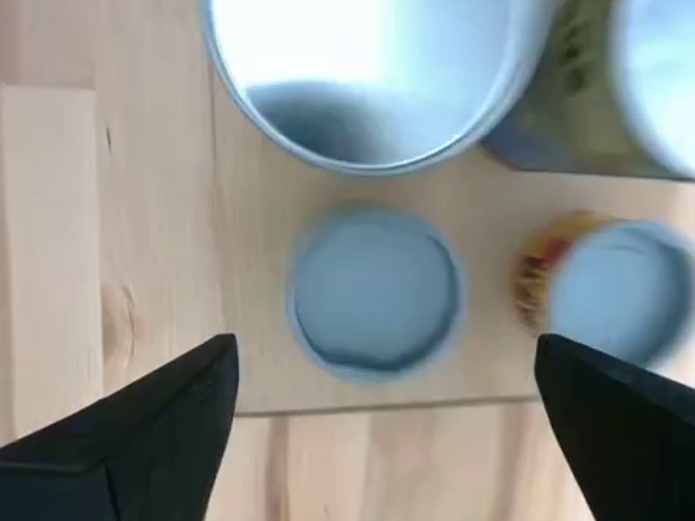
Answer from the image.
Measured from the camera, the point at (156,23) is 22 cm away.
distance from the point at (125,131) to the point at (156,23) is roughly 5 cm
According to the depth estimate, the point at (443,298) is 24 cm from the camera.
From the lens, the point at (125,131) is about 23 cm away.
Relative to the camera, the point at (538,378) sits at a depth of 11 cm.
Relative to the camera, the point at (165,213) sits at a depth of 24 cm.
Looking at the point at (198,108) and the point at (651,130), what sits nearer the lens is the point at (651,130).
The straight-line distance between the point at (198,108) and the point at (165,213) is 5 cm.
